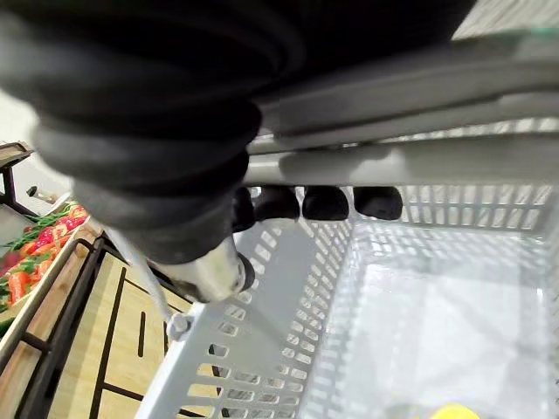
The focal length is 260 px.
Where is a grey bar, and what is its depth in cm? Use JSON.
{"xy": [419, 161], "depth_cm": 7.1}
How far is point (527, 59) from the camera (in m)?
0.047
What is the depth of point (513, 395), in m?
0.223
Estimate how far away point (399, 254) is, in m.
0.324
